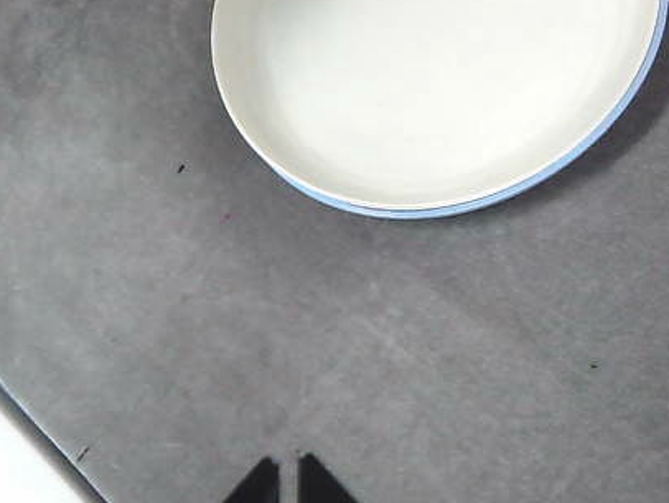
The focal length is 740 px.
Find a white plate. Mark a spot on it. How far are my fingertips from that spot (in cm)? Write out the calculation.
Where the fingertips would meet: pixel (290, 481), depth ≈ 12.3 cm
White plate: pixel (416, 61), depth ≈ 36.1 cm
Ahead = object depth − fingertip depth = 36.1 − 12.3 = 23.8 cm
Right of the fingertips ≈ 6.2 cm
Down from the fingertips ≈ -14.6 cm
Total distance = √(ahead² + right² + down²) = √(23.8² + 6.2² + (-14.6)²) = 28.6 cm
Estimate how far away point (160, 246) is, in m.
0.393
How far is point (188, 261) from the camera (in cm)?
38.5
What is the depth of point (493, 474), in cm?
30.4
